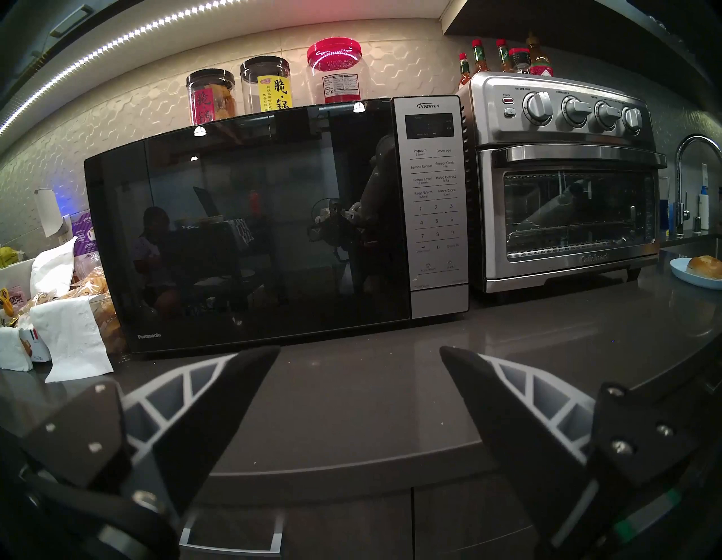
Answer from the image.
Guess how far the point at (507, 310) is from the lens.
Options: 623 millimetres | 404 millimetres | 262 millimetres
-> 404 millimetres
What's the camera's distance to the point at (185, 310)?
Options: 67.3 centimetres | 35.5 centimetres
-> 35.5 centimetres
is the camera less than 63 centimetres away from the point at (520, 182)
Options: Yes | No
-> Yes
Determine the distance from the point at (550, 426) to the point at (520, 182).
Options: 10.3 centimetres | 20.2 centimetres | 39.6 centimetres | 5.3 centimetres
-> 39.6 centimetres
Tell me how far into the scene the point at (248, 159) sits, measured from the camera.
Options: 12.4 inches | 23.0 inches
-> 12.4 inches
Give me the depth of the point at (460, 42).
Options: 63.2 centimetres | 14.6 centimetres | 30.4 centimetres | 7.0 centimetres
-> 63.2 centimetres
